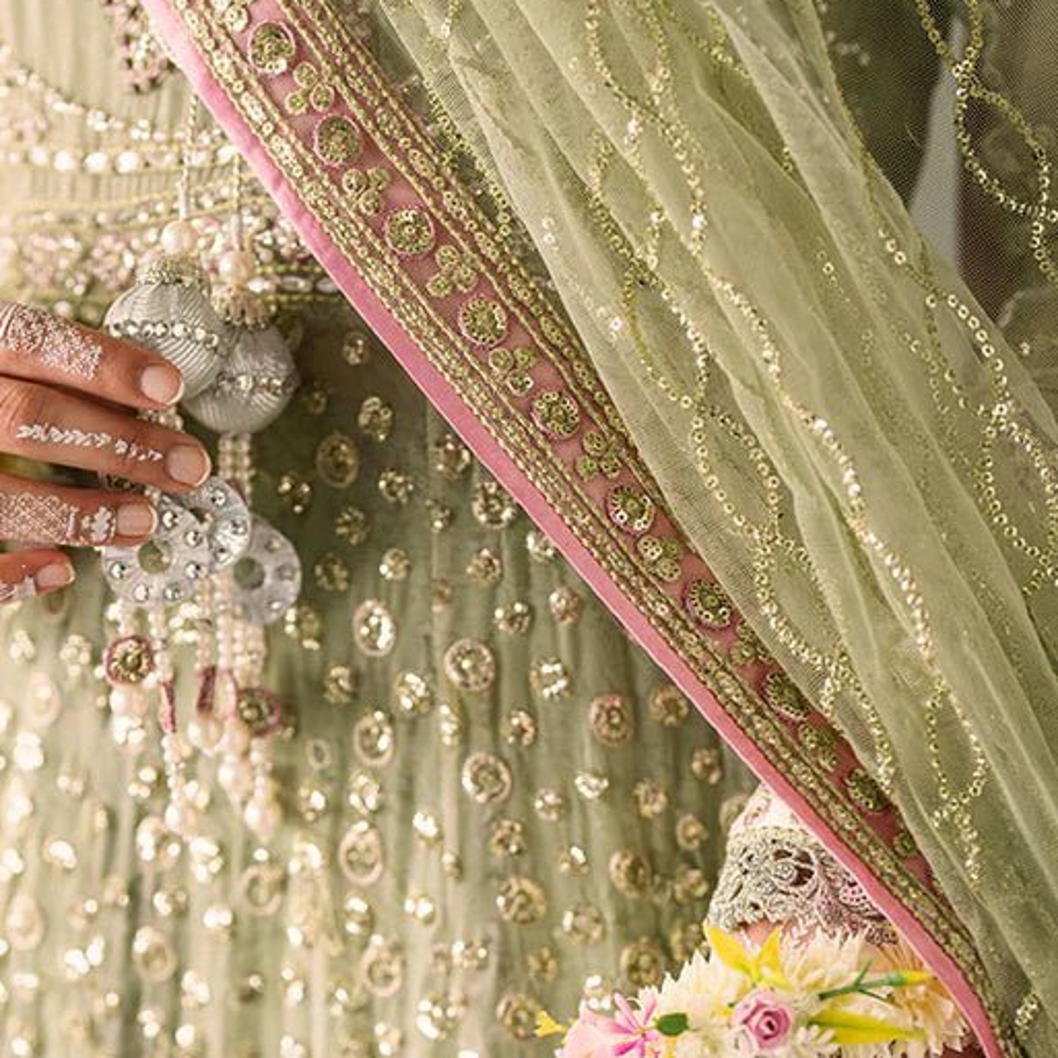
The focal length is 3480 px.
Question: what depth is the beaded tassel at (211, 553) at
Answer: I'd say 92.0 centimetres.

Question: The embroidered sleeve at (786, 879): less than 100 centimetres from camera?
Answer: yes

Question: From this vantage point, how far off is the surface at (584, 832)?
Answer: 92.4 centimetres from the camera.

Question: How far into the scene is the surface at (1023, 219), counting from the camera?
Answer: Somewhere near 86.2 centimetres.

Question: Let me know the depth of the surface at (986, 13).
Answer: 85.0 centimetres or so.

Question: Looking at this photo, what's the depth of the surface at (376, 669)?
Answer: It's roughly 94.3 centimetres from the lens.

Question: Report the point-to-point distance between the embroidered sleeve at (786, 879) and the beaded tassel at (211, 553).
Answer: Just about 17.9 centimetres.

